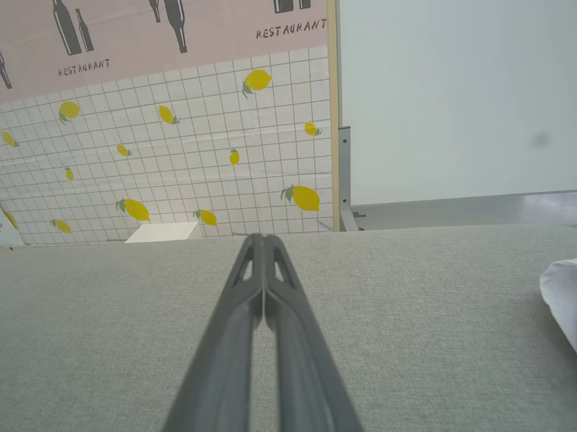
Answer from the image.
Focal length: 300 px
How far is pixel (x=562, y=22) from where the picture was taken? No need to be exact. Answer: 80 centimetres.
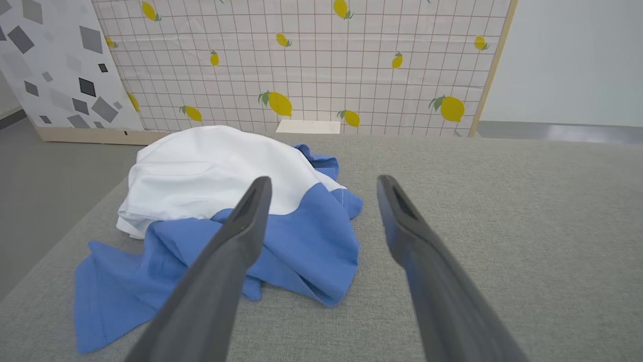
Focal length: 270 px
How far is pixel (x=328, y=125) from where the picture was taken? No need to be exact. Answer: 91 centimetres.
